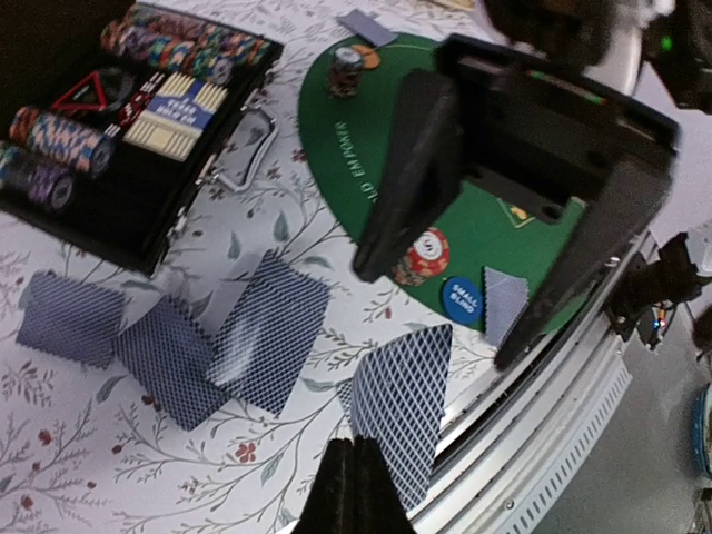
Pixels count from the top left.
The actual distance between the floral tablecloth at (292, 227) and the black case at (110, 223) is close to 15.8 centimetres.
The range from the camera to the black case at (110, 223) is 26.6 centimetres.
From the lens, pixel (160, 241) is about 25.2 centimetres away.
In camera coordinates, pixel (643, 419) has a depth of 40.1 centimetres.
The real-world distance between pixel (267, 218) and pixel (642, 342) is approximately 56.0 centimetres.
Measured from the camera, pixel (249, 316) is 26.7 centimetres away.
Seen from the camera, the floral tablecloth at (292, 227) lies at a depth of 33.0 centimetres.
The camera is separated from pixel (642, 342) by 45.7 centimetres.
